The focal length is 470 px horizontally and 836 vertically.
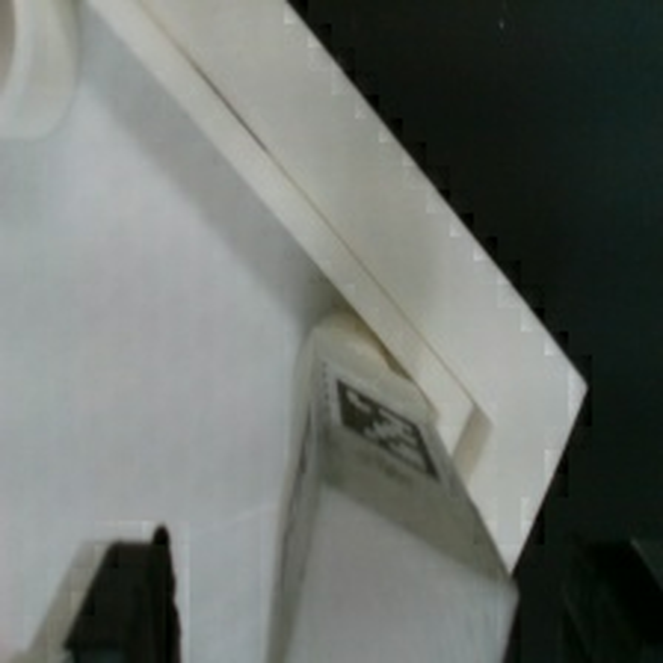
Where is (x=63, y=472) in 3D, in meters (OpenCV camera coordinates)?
(-0.089, 0.027, 0.153)

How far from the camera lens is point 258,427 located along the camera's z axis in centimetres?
15.5

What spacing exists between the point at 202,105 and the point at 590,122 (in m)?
0.121

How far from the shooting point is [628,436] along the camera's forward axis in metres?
0.165

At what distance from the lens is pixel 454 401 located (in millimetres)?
130

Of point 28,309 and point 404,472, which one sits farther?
point 28,309

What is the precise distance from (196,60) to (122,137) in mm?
39

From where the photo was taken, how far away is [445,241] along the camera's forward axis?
125mm

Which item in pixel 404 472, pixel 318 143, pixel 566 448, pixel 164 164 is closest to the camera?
pixel 404 472

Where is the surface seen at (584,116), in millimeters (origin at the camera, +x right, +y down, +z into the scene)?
(80, -38, 152)

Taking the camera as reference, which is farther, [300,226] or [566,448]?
[566,448]

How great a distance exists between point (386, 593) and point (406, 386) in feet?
0.206

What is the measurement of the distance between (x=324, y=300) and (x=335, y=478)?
3.33 inches

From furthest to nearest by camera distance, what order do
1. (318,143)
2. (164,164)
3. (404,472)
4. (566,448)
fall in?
1. (566,448)
2. (164,164)
3. (318,143)
4. (404,472)

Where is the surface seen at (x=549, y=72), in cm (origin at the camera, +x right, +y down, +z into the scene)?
(6.8, -4.6, 15.0)

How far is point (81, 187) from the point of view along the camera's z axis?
0.470 ft

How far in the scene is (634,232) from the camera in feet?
0.515

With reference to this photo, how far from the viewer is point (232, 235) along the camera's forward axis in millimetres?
148

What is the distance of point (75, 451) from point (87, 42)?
2.84 inches

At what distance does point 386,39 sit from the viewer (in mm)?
146

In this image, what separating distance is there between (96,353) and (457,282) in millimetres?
112

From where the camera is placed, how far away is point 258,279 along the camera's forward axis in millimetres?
150

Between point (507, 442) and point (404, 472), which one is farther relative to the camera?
point (507, 442)
